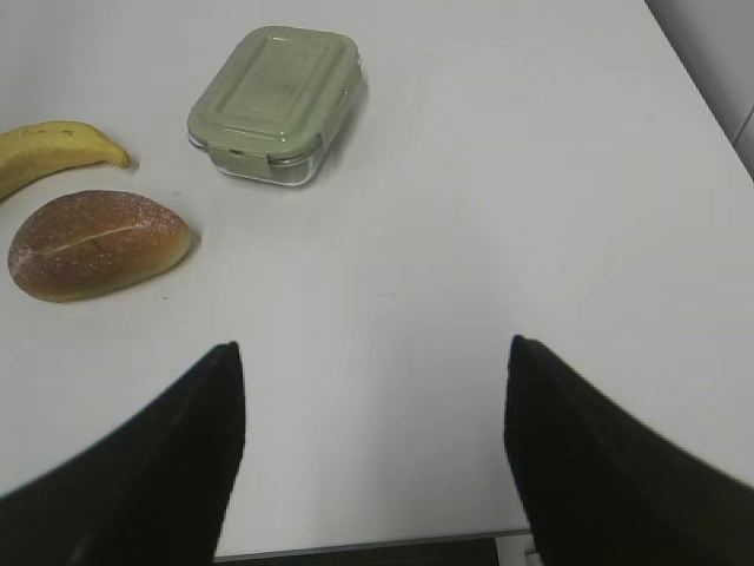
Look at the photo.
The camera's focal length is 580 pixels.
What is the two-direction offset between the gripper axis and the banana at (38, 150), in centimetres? Go 25.1 centimetres left and 3.4 centimetres down.
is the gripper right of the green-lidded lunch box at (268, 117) yes
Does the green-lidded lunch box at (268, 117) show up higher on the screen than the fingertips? Yes.
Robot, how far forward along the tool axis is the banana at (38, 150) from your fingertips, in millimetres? Around 350 millimetres forward.
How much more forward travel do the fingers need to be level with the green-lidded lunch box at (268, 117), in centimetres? Still 32.2 centimetres.
